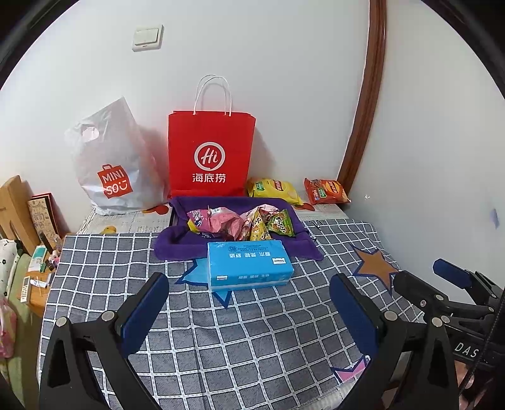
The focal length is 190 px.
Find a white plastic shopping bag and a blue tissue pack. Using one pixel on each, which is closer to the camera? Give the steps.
White plastic shopping bag: pixel (113, 160), depth ≈ 37.9 cm
Blue tissue pack: pixel (240, 265), depth ≈ 33.9 cm
Depths: 33.9 < 37.9
Answer: blue tissue pack
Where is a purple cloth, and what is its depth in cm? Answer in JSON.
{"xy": [176, 244], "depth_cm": 38.1}
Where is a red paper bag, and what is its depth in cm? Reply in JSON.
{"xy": [209, 144], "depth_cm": 48.1}
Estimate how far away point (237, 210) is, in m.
0.570
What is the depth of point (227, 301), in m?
0.334
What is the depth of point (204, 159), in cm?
50.5
